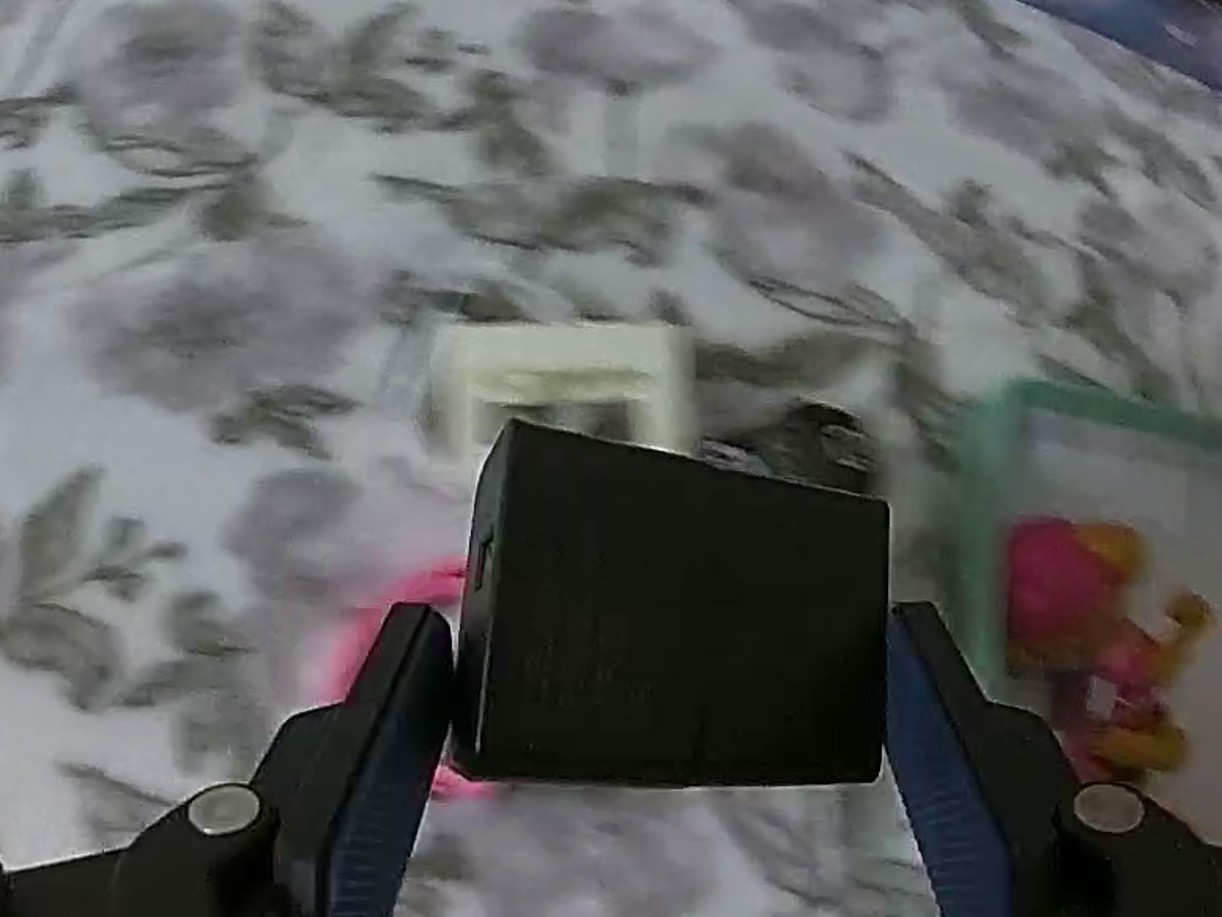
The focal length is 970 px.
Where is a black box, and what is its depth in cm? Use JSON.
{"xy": [671, 619], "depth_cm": 10.8}
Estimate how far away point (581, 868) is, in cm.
20.4
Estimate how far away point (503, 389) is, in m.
0.210
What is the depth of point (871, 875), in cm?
21.5
